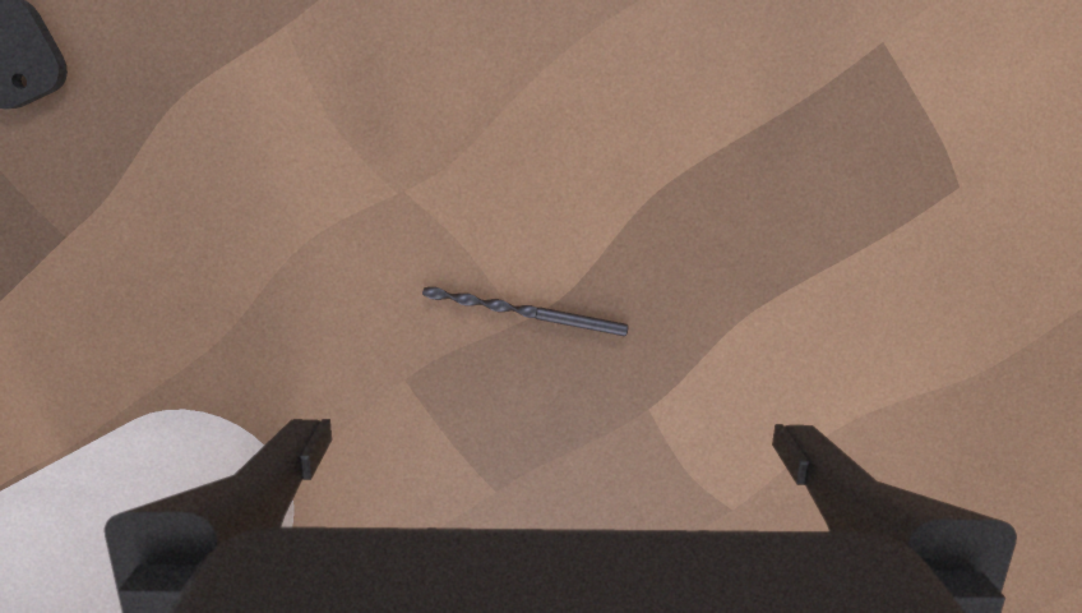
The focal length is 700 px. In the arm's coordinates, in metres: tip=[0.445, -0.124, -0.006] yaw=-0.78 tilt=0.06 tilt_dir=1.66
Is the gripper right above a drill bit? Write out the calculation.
Drill bit: pixel (531, 312)
Spot straight below the gripper: (556, 328)
Error right in the image ~ -0.007 m
Error up in the image ~ 0.006 m
Image right, in the arm's axes = (cos(yaw), sin(yaw)) = (cos(-0.78), sin(-0.78)) = (0.711, -0.703)
Image up, in the arm's axes = (-sin(yaw), cos(yaw)) = (0.703, 0.711)
Move = error right * image right + error up * image up = -0.007 * (0.711, -0.703) + 0.006 * (0.703, 0.711) = (-0.001, 0.009) m
New position = tip + move = (0.445, -0.124) + (-0.001, 0.009) = (0.444, -0.115) m
Distance to move = sqrt((-0.001)**2 + 0.009**2) = 0.009 m
Lined up (within 0.02 m)? 0.009 < 0.02, so yes
